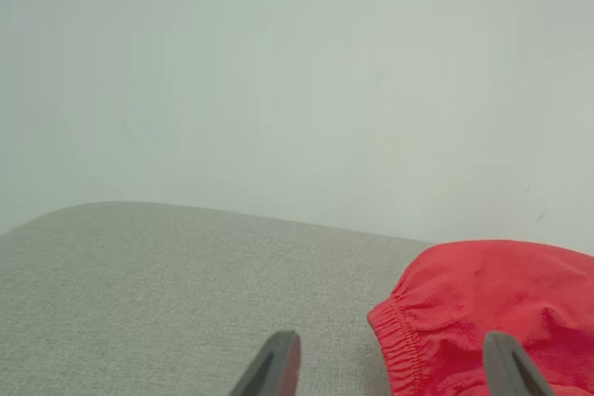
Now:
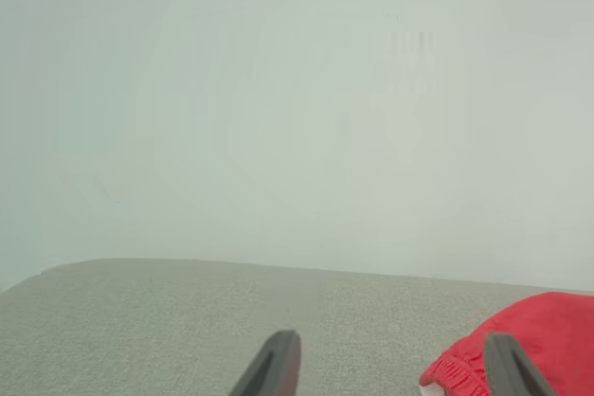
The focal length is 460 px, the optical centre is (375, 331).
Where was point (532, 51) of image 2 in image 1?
[575, 16]
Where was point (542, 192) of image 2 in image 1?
[570, 167]
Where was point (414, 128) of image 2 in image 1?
[445, 89]
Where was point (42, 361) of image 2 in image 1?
[57, 294]
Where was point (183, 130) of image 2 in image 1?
[207, 74]
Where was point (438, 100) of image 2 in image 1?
[472, 62]
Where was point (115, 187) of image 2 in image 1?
[134, 129]
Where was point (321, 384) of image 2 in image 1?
[338, 336]
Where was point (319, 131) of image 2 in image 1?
[347, 85]
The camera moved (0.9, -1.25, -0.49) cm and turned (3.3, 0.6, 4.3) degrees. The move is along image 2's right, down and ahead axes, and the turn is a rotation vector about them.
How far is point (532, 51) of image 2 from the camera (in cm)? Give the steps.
In image 1: (575, 16)
Lens distortion: too large to triangulate
Estimated depth ≈ 57.1 cm
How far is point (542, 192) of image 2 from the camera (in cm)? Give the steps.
In image 1: (570, 167)
Lens distortion: small
Without the rotation = (570, 167) rotated by (-3.3, -0.6, -4.3) degrees = (549, 183)
Shift in y = 183 - 192 = -9 px, too small to triangulate
Estimated depth ≈ 65.3 cm
